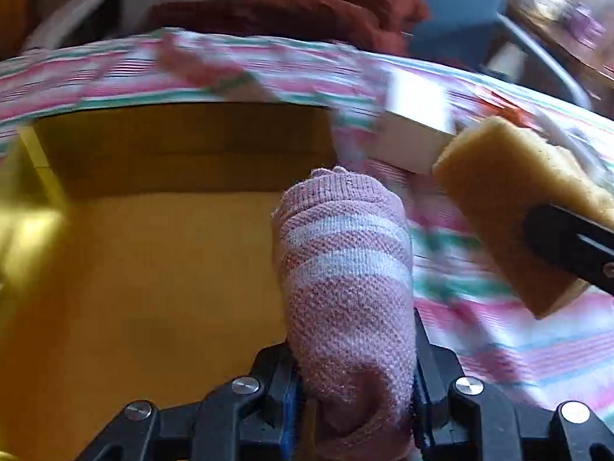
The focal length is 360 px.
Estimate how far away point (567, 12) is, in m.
1.163
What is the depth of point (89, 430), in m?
0.137
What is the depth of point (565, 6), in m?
1.142
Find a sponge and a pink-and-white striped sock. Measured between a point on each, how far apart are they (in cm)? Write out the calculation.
Sponge: at (497, 169), depth ≈ 13.8 cm
Pink-and-white striped sock: at (342, 258), depth ≈ 9.7 cm
Offset across the image ≈ 6.9 cm
Depth offset = 13.8 - 9.7 = 4.1 cm
Straight-line distance = √(offset across the image² + depth offset²) = √(6.9² + 4.1²) = 8.0 cm
